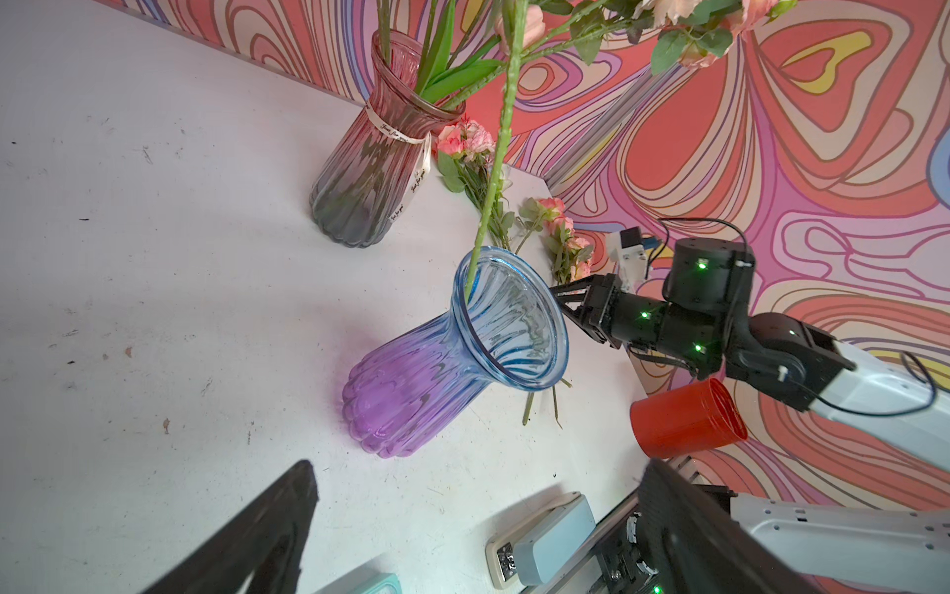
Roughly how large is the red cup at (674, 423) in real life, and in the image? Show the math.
Real span ≈ 18.3 cm
Edges: (635, 434), (735, 407)
Apparent span = √((735 - 635)² + (434 - 407)²) = 104 px
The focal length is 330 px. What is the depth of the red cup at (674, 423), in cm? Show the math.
Depth = focal length · real span / apparent span = 330 · 18.3 / 104 = 58.1 cm
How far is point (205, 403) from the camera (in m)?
0.276
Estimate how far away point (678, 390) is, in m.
0.605
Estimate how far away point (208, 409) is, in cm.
27.6
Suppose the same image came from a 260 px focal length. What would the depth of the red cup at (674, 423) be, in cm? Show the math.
Depth = focal length · real span / apparent span = 260 · 18.3 / 104 = 45.8 cm
